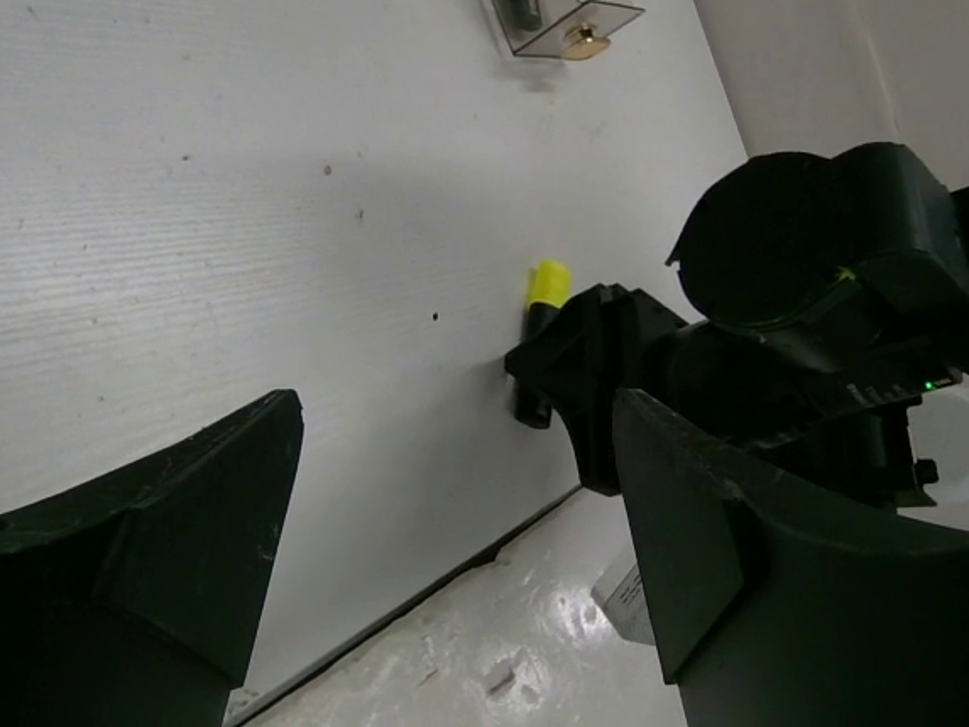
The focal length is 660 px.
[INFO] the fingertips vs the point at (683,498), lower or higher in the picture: Higher.
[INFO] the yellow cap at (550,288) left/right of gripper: Right.
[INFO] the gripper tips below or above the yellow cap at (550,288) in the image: Below.
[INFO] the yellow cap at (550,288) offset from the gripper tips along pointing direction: 19.4 centimeters.
